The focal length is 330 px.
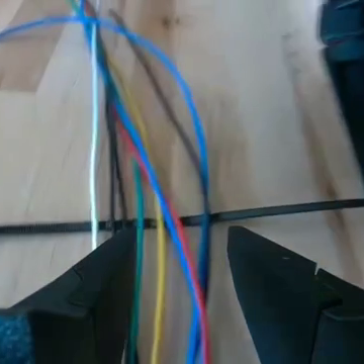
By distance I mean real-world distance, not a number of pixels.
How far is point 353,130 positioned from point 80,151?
0.129 meters

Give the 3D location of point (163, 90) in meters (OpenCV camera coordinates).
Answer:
(-0.013, -0.060, 0.216)

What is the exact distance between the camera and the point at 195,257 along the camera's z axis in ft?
0.484

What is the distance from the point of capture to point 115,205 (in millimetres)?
159

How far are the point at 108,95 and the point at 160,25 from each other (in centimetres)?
9.8

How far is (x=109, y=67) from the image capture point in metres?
0.225

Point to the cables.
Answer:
(143, 153)

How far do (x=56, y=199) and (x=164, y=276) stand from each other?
0.212ft

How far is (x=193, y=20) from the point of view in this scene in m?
0.277

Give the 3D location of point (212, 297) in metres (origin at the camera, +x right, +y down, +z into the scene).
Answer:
(0.013, 0.048, 0.138)

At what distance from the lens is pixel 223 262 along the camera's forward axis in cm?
14.8

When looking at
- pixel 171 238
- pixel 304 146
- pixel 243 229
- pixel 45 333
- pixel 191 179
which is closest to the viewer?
pixel 45 333

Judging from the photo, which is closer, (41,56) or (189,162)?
(189,162)

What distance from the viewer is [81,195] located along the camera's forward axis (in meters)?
0.159

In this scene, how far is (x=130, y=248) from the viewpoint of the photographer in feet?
0.283

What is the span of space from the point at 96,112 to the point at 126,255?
0.135 metres

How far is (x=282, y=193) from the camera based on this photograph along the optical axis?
17.7 centimetres

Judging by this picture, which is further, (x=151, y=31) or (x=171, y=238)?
(x=151, y=31)
